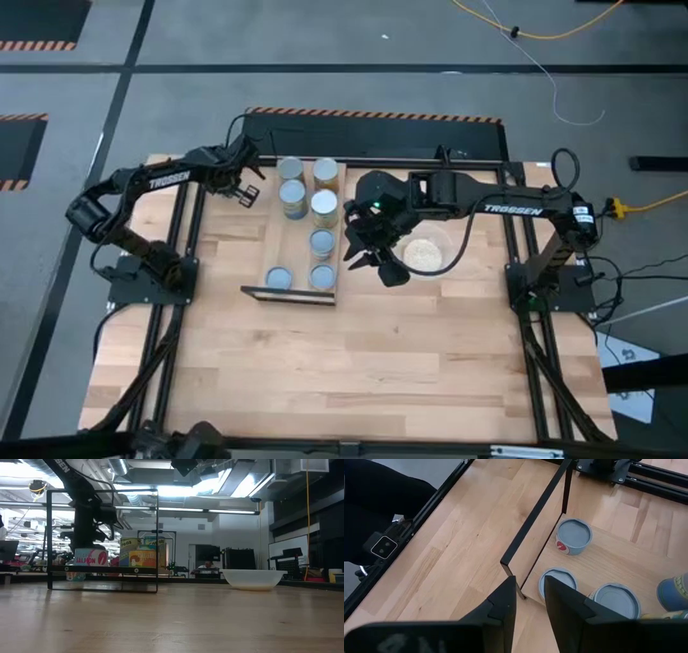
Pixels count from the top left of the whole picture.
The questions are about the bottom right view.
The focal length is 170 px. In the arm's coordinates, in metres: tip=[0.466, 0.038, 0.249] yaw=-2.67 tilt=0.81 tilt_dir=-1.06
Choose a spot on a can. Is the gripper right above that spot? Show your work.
Can: pixel (676, 592)
Where the gripper would land: (525, 621)
Offset right in the picture: about 0.239 m
Offset up in the picture: about 0.037 m
Picture right, in the arm's axes = (cos(yaw), sin(yaw)) = (cos(-2.67), sin(-2.67)) = (-0.891, -0.454)
Picture up, in the arm's axes = (-sin(yaw), cos(yaw)) = (0.454, -0.891)
Move = offset right * picture right + offset up * picture up = 0.239 * (-0.891, -0.454) + 0.037 * (0.454, -0.891) = (-0.196, -0.141) m
New position = tip + move = (0.466, 0.038) + (-0.196, -0.141) = (0.270, -0.103) m
Distance to move = sqrt((-0.196)^2 + (-0.141)^2) = 0.241 m
Lined up (within 0.02 m)? 0.241 >= 0.02, so no
